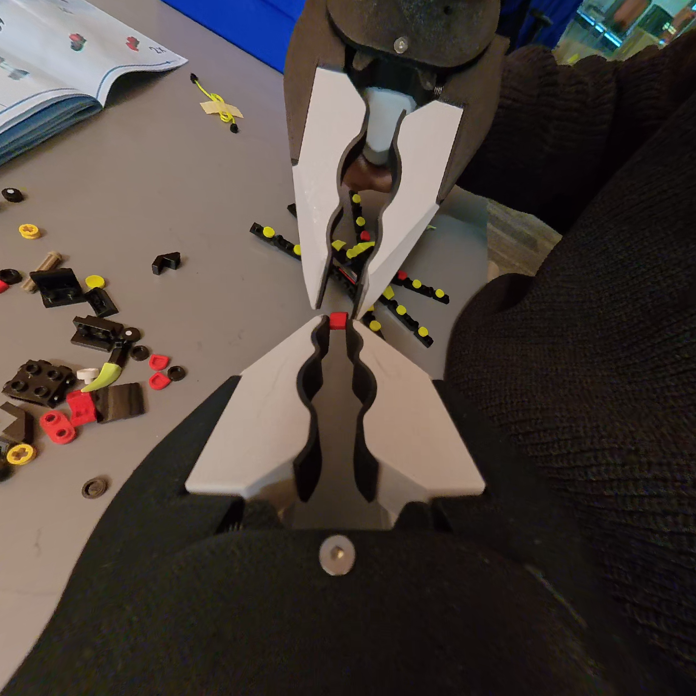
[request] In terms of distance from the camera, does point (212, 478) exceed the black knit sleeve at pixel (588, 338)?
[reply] no
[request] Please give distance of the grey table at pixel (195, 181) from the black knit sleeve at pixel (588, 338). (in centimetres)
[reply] roughly 28.1cm
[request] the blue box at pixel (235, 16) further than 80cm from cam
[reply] no
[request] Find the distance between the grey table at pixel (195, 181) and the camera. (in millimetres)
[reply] Close to 226mm.
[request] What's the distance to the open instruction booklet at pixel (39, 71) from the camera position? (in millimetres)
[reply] About 198mm from the camera.
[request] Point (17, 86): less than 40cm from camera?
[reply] yes
